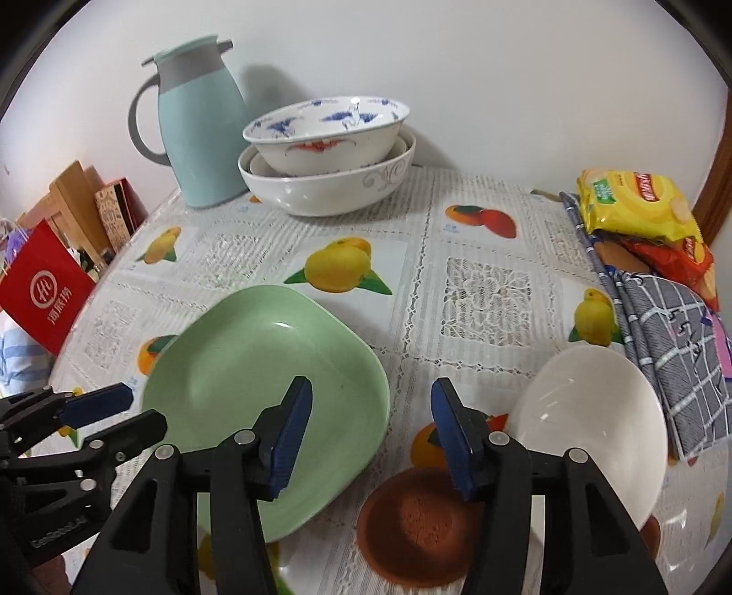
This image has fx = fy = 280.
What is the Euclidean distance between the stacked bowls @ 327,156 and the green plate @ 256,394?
19.9cm
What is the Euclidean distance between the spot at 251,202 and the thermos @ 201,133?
11.8cm
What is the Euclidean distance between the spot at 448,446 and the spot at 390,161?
22.4cm
